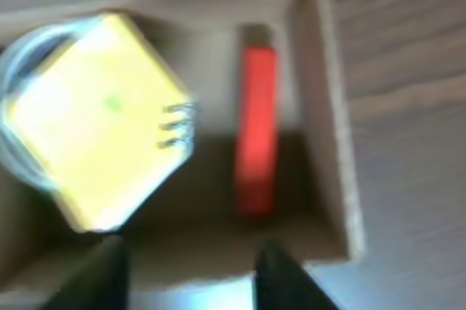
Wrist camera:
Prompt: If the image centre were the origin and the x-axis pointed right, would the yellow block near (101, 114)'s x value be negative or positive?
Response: negative

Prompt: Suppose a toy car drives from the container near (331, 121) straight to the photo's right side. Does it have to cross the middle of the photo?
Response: no

